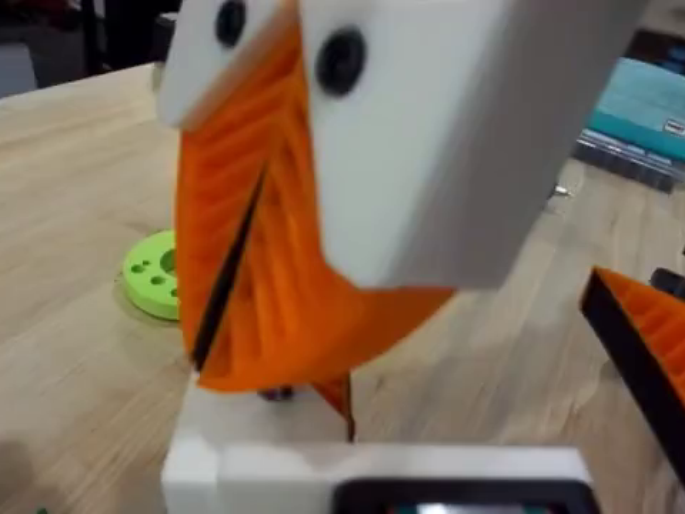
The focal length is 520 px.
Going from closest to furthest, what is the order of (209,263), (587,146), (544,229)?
(209,263)
(544,229)
(587,146)

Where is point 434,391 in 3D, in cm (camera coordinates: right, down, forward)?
(6.5, 9.5, 36.4)

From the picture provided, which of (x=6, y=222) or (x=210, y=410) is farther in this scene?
(x=6, y=222)

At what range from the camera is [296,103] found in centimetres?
11.2

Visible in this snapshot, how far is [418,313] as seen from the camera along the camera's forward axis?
4.12 inches

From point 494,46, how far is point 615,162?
0.763 meters

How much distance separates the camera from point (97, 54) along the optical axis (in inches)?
104.39

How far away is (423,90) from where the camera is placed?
0.079 metres

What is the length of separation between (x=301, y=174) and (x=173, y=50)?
0.210 ft

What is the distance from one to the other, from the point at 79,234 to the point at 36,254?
0.037 metres

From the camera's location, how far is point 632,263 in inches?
21.91

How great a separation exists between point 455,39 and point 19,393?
32.8 cm

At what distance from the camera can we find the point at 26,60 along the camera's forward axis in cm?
136.2

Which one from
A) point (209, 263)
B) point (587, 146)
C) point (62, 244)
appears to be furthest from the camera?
point (587, 146)

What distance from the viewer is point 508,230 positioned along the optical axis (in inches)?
3.86

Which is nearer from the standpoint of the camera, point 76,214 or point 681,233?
point 76,214

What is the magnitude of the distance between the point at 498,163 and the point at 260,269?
58 mm

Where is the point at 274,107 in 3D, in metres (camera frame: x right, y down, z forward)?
(-0.016, -0.035, 0.123)

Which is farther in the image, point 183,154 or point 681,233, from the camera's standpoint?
point 681,233

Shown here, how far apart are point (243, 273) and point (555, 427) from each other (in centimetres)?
31.5

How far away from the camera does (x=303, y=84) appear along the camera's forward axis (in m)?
0.110

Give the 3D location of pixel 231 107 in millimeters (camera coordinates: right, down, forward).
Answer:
(-28, -37, 131)

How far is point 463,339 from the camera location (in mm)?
413
